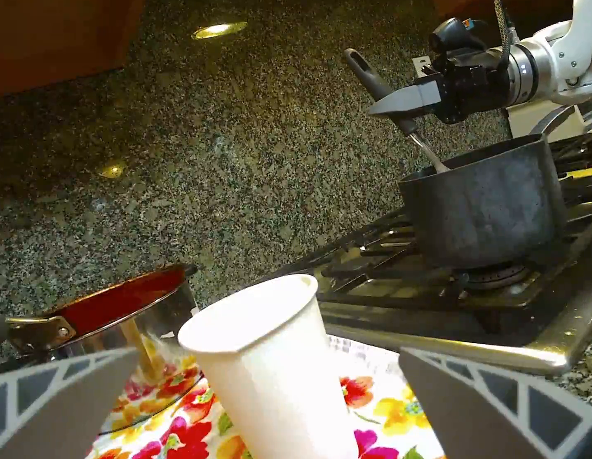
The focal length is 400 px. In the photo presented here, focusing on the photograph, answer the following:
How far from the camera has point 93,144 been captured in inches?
24.39

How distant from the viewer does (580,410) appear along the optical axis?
66 mm

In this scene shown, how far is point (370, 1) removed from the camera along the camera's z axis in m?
0.981

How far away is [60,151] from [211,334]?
521mm

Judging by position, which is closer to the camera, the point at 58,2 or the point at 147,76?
the point at 58,2

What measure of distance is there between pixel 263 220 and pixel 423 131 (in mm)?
527

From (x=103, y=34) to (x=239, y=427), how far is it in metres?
0.556

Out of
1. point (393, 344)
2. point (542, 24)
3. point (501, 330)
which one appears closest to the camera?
point (501, 330)

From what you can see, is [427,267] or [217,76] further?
[217,76]

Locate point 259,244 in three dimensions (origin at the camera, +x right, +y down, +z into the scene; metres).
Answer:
(-0.066, 0.029, 0.761)

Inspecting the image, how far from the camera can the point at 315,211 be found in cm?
83.6

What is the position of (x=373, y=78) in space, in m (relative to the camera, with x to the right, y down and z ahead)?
(0.089, -0.169, 0.452)

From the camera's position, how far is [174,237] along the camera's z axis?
26.63 inches

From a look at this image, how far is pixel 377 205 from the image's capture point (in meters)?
0.926

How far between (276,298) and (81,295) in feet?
1.542

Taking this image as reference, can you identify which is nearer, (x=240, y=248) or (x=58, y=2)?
(x=58, y=2)

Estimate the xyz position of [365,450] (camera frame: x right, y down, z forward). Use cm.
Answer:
(4.3, 13.2, 23.0)

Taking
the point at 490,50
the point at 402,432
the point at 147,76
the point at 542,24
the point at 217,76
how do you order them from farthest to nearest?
the point at 542,24 > the point at 217,76 > the point at 147,76 > the point at 490,50 > the point at 402,432

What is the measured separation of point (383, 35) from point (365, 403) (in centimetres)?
95.3

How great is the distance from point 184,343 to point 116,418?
0.235 metres

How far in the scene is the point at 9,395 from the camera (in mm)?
68

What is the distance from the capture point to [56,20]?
17.51 inches

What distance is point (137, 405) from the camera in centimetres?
35.9
